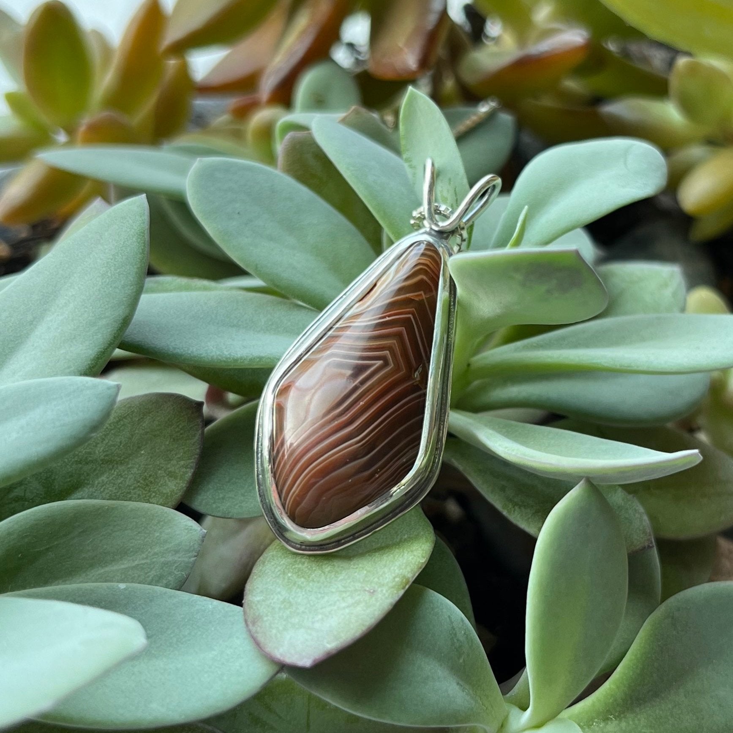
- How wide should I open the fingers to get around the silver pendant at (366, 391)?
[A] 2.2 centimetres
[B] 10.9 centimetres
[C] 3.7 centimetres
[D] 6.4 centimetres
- [A]
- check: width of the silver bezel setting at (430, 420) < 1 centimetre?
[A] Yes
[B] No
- [B]
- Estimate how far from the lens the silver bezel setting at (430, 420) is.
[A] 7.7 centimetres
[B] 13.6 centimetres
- [B]
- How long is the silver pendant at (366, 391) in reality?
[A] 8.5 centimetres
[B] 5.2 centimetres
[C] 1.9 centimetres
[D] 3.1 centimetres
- [B]
